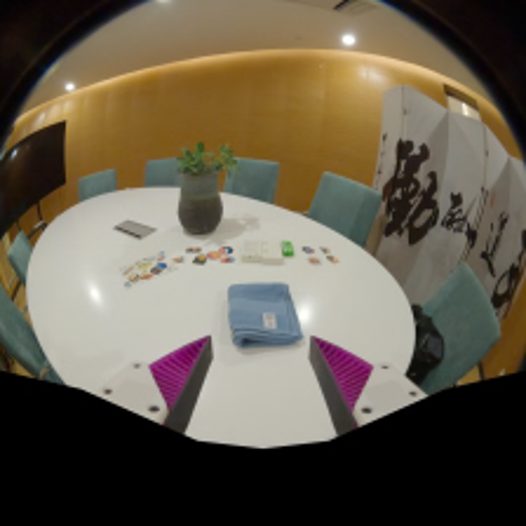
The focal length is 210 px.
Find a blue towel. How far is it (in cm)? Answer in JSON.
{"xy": [259, 315], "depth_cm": 49.2}
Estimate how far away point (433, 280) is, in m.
1.141
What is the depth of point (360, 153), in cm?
201.8
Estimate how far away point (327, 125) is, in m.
2.095
